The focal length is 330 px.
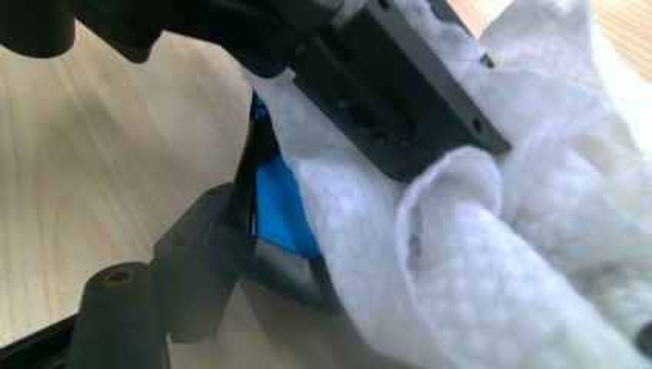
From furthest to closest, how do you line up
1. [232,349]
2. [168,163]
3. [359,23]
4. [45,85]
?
[45,85] → [168,163] → [232,349] → [359,23]

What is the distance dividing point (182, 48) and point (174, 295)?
131mm

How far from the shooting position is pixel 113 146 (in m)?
0.127

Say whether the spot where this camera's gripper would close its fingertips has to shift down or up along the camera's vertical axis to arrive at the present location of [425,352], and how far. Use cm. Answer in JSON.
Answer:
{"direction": "down", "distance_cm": 2.0}

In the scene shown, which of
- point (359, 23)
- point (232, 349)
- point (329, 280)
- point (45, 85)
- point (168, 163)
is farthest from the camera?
point (45, 85)

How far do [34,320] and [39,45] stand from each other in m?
0.079

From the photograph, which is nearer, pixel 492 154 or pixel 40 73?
pixel 492 154

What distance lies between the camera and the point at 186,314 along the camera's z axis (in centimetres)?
6.5

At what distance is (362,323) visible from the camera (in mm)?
63

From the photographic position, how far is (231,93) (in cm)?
14.0

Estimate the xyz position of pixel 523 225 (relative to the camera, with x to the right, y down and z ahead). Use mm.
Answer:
(36, 7, 61)

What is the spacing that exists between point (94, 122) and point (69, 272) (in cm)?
6.3

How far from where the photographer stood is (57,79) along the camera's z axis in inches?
5.77

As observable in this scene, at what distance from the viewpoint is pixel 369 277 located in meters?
0.063

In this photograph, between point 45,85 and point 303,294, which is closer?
point 303,294

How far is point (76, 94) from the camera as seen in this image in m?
0.142

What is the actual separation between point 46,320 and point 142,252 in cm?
3.0

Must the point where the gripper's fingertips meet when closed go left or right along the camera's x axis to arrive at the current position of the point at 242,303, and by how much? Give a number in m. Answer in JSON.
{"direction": "left", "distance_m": 0.033}

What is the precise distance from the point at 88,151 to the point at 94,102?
26 millimetres

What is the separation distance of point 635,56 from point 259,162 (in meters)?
0.174

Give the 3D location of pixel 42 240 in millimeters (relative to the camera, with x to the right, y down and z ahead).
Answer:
(-92, 18, 108)

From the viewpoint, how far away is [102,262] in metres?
0.104

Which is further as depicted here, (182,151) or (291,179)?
(182,151)

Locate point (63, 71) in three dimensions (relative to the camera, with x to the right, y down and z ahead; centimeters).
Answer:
(-11.8, -5.1, 14.9)

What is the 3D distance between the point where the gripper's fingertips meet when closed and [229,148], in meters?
0.051

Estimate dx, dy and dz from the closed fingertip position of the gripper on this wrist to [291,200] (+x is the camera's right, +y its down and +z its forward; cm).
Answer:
(-1.7, -0.5, -3.0)

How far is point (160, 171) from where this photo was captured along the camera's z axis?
0.121 meters
